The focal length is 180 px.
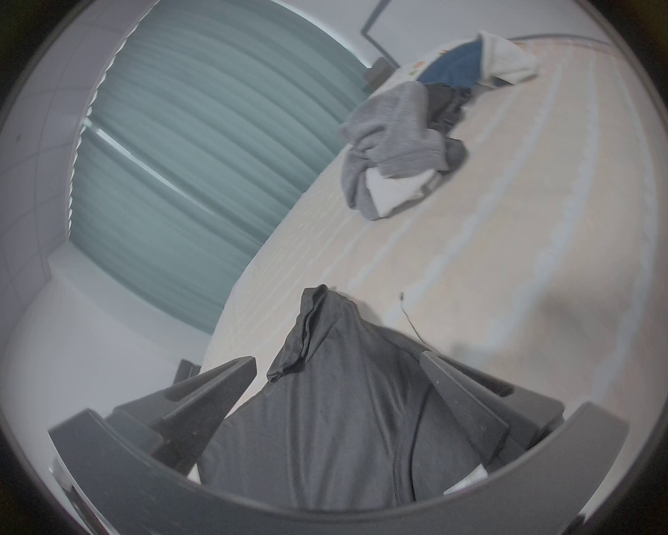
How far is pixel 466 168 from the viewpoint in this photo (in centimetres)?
17.6

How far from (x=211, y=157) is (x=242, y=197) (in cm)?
41.3

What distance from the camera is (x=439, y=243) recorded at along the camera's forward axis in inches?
6.44

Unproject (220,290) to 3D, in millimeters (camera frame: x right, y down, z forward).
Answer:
(-1199, 244, 1713)

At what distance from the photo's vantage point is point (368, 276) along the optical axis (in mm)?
221

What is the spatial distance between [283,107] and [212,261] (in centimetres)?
145.5

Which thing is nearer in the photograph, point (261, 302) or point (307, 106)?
point (261, 302)

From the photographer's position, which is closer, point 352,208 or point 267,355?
point 267,355

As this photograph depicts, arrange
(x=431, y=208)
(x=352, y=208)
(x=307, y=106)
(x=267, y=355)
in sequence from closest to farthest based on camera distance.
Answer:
(x=431, y=208) < (x=267, y=355) < (x=352, y=208) < (x=307, y=106)

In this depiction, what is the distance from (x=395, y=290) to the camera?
0.583ft

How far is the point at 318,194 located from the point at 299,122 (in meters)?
0.894

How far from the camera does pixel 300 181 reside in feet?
4.292

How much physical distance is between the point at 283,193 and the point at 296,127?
0.516 m

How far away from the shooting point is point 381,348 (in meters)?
0.139

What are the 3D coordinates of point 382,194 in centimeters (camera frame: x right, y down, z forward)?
(6.9, -10.1, 23.6)

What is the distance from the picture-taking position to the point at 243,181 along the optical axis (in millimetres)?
1233

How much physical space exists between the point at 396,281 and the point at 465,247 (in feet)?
0.250

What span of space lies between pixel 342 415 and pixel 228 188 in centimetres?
158.7

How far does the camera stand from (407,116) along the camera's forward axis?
0.560 ft

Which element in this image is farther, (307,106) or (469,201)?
(307,106)

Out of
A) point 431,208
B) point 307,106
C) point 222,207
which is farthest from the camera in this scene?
point 222,207

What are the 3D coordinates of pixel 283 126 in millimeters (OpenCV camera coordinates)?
(-360, -1020, 1071)

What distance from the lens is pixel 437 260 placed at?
6.19 inches
